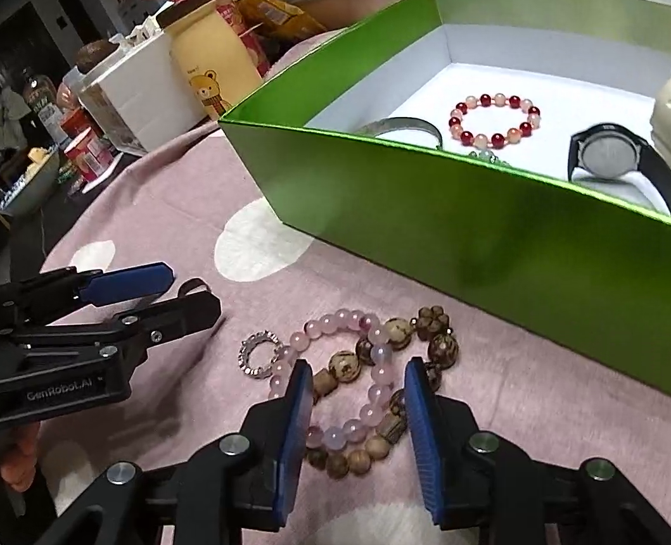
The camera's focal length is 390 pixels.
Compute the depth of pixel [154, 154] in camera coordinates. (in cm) 34.1 cm
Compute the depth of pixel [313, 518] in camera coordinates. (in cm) 11.8 cm
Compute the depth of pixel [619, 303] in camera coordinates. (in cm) 8.5 cm
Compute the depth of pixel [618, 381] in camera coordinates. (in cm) 10.5 cm
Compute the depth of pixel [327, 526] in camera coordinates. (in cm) 11.5 cm
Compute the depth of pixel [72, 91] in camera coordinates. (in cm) 40.1 cm
